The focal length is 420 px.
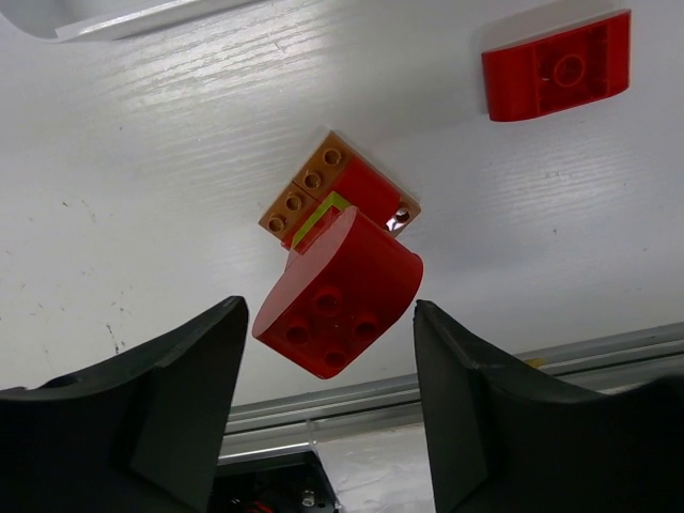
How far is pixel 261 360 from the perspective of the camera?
28.7 centimetres

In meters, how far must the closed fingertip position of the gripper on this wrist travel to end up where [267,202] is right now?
0.103

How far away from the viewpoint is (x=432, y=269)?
25.1 centimetres

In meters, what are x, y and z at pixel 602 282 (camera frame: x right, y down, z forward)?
(0.159, 0.014, 0.254)

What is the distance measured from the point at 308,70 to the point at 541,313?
201 mm

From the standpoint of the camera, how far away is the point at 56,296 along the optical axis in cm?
26.5

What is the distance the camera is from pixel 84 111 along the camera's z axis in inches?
8.30

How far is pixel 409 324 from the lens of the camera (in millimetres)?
271

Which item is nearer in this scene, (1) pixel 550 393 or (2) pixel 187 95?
(1) pixel 550 393

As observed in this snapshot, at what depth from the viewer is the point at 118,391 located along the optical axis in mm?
68

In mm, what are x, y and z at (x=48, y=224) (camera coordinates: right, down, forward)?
(-171, -21, 241)

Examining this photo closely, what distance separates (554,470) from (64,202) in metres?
0.264

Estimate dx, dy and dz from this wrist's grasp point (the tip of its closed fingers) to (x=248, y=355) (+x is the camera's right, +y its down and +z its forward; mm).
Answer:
(-58, 48, 136)

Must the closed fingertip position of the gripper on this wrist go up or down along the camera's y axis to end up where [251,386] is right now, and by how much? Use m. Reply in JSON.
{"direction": "down", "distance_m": 0.073}

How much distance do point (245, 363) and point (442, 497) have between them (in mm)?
208

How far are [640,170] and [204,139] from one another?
230 millimetres

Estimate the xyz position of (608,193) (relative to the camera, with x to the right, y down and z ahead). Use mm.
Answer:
(145, -36, 227)

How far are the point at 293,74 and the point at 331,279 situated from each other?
11.9cm

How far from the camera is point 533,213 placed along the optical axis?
23.3cm

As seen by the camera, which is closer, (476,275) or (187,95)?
(187,95)

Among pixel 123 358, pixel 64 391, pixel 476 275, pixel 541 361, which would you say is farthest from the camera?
pixel 541 361

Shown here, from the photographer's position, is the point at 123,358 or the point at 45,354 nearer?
the point at 123,358

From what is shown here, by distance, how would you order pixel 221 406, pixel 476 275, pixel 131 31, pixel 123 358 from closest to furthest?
pixel 123 358 → pixel 221 406 → pixel 131 31 → pixel 476 275

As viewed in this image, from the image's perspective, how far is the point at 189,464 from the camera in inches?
3.87

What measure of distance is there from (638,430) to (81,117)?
253 millimetres

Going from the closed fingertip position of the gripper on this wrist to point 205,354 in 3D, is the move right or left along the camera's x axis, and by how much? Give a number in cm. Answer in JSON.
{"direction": "left", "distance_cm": 2.9}

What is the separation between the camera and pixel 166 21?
0.190 metres
